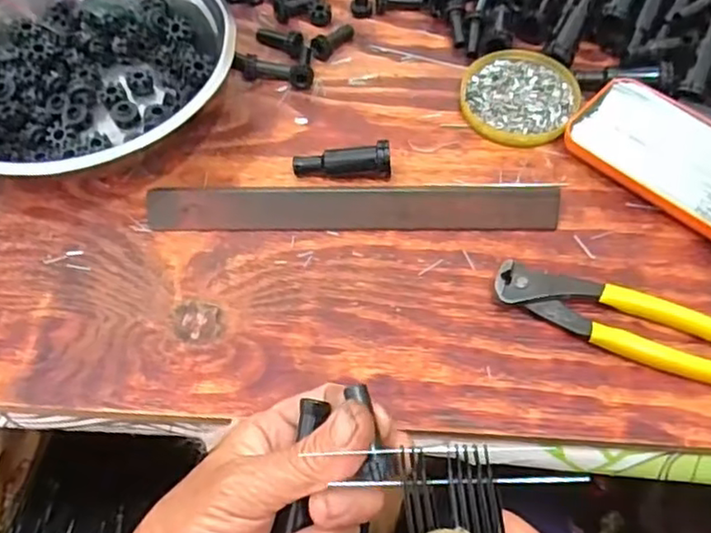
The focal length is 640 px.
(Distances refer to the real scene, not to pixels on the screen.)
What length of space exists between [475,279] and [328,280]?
9.2 centimetres

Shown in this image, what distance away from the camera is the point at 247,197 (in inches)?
16.57

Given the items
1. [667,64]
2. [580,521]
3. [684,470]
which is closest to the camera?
[684,470]

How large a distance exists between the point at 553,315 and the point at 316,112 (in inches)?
8.92

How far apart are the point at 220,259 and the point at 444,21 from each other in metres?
0.272

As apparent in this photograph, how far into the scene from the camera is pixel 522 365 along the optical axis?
1.230ft

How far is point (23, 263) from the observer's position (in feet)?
1.371

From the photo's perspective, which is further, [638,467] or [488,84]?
[488,84]

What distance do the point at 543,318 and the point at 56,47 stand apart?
15.95 inches

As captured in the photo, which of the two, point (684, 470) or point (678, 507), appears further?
point (678, 507)

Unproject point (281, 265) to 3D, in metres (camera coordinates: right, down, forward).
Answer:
(-0.047, -0.001, 0.411)

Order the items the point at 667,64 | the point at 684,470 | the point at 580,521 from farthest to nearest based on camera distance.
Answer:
the point at 580,521 > the point at 667,64 > the point at 684,470

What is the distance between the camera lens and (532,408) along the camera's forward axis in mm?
363

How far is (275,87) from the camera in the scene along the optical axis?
0.491 metres

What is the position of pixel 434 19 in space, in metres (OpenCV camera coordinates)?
(0.064, -0.201, 0.525)

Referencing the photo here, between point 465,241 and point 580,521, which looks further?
point 580,521

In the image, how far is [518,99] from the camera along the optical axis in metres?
0.474

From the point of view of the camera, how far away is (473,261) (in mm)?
411

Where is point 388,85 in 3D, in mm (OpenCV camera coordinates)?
(26, -139, 493)

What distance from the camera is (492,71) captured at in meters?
0.488

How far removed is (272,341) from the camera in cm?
38.5

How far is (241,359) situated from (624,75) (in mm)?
336
